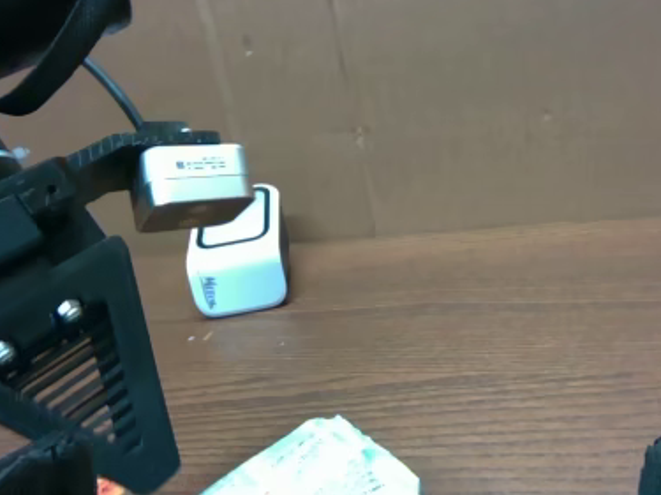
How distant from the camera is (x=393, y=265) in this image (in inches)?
22.76

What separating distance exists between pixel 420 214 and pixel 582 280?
0.663 ft

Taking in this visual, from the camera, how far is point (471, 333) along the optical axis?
1.443ft

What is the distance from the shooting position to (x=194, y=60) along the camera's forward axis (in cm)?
62.9

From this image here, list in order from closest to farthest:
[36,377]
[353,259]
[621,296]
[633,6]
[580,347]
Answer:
[36,377] → [580,347] → [621,296] → [633,6] → [353,259]

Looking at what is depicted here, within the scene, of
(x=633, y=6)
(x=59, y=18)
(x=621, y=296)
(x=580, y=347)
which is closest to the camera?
(x=59, y=18)

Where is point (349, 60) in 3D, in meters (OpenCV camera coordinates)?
(0.021, -0.188, 0.577)

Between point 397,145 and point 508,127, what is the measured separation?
0.377 feet

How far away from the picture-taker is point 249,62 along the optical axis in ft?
2.002

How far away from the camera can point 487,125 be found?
1.845 feet

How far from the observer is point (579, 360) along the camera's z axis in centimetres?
38.3

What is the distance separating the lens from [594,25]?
0.495 m

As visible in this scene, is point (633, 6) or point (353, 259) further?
point (353, 259)

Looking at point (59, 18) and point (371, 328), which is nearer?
point (59, 18)

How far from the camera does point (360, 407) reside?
39.1 cm

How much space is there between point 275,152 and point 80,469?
571 mm

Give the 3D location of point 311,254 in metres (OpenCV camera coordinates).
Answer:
(-0.020, 0.008, 0.645)

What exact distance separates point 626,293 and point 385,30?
0.328 meters

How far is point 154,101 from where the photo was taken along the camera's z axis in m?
0.667

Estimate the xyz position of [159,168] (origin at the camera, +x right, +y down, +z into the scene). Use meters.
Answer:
(-0.059, -0.027, 0.203)

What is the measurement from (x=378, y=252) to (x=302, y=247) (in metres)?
0.100

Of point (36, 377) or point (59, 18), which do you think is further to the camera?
point (59, 18)

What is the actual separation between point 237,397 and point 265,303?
0.415 feet
